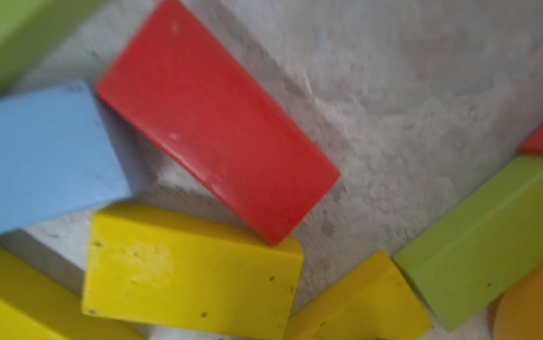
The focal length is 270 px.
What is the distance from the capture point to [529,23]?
0.087m

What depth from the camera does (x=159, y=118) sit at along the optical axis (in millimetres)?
73

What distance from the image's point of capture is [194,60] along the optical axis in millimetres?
70

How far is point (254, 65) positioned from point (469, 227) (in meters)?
0.086

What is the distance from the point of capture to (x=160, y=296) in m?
0.081

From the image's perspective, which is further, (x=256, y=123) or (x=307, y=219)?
(x=307, y=219)

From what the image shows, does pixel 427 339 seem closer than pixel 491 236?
No

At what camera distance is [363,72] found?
0.088 m

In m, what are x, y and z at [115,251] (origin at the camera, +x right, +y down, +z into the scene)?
(-0.043, 0.022, 0.079)

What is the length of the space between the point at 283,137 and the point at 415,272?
0.204 feet

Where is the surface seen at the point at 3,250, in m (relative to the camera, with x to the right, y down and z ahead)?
(-0.084, 0.024, 0.092)

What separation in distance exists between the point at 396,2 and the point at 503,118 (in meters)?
0.055

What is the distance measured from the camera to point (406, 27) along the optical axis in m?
0.087

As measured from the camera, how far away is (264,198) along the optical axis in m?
0.077

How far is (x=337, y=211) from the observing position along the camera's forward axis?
94 mm

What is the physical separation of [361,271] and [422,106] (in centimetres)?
5.9

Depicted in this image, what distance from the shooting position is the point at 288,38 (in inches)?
3.41

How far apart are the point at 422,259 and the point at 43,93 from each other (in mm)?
115

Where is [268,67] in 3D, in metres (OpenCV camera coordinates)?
(0.000, -0.029, 0.088)

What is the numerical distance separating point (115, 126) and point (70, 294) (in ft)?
0.194
